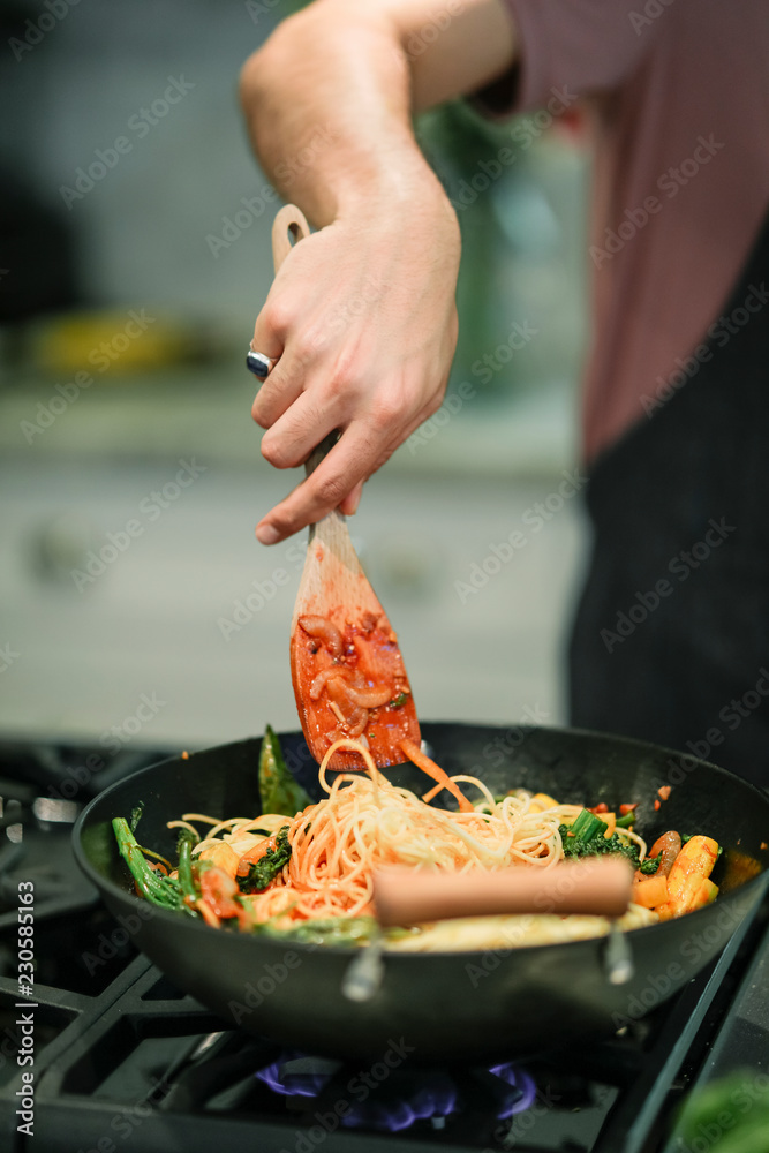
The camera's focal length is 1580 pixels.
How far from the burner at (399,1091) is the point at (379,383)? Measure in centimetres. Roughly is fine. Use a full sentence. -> Measured in 3D, the distance from the point at (379,383) to the burner at (399,1091) is 33 centimetres.
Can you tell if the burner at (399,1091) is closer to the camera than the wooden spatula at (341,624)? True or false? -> true
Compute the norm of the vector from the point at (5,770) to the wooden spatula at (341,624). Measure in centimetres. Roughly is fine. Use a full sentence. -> The vector from the point at (5,770) to the wooden spatula at (341,624) has a length of 23 centimetres.
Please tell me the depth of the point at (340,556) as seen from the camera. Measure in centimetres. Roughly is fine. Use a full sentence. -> The distance between the lens and the point at (340,556) is 83 centimetres.
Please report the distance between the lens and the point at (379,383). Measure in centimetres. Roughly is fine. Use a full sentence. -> The point at (379,383) has a depth from the camera of 78 centimetres.
